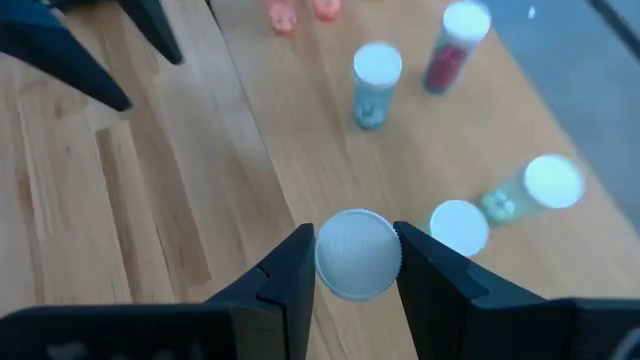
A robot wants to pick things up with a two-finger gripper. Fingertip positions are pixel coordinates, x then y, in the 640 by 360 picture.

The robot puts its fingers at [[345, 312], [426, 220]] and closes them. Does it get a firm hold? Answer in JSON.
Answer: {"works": false, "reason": "finger_hits_object"}

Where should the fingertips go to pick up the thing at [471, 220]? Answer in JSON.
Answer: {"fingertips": [[438, 197], [440, 270]]}

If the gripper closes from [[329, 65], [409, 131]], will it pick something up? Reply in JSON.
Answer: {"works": true}

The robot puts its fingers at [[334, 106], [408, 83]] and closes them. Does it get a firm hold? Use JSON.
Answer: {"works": true}

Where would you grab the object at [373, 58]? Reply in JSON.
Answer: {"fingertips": [[333, 87], [409, 100]]}

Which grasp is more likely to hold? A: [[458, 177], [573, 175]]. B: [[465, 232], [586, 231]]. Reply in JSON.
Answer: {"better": "A", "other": "slips"}

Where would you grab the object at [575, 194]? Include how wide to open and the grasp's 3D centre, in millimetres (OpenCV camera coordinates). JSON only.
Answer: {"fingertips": [[497, 158], [543, 235]], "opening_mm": 48, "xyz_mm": [109, 9, 182]}

